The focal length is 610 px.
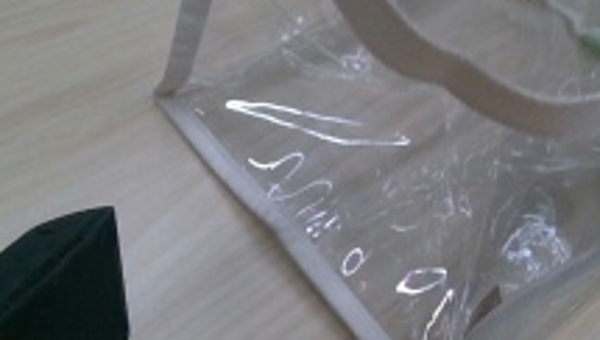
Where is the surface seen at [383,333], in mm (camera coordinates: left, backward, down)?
(-35, -245, 67)

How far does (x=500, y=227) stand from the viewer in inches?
11.15

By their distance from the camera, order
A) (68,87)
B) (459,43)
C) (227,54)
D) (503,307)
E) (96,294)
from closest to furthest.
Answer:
1. (96,294)
2. (503,307)
3. (68,87)
4. (227,54)
5. (459,43)

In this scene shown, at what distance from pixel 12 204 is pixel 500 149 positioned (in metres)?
0.233

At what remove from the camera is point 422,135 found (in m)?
0.311

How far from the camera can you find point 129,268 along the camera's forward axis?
252 millimetres

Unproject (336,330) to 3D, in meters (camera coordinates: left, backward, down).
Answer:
(-0.015, -0.246, 0.066)

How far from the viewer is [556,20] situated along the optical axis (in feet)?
1.254

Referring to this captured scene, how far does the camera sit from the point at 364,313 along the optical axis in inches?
9.77

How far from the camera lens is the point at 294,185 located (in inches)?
11.15

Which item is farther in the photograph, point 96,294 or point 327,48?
point 327,48

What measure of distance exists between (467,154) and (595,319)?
0.327ft

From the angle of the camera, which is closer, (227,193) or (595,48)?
(227,193)

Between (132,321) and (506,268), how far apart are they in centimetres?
16.4

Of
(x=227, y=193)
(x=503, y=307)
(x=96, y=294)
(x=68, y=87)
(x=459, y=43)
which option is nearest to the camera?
(x=96, y=294)

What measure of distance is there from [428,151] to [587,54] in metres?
0.142

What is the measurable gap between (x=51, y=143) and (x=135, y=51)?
0.069 m

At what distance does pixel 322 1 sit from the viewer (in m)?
0.359

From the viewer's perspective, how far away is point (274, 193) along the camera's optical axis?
0.915 feet

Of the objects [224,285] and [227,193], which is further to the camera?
[227,193]

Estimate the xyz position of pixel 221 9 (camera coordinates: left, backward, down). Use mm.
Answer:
(43, -346, -89)

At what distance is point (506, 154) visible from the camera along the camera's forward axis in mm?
310

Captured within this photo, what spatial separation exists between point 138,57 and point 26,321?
0.265 meters
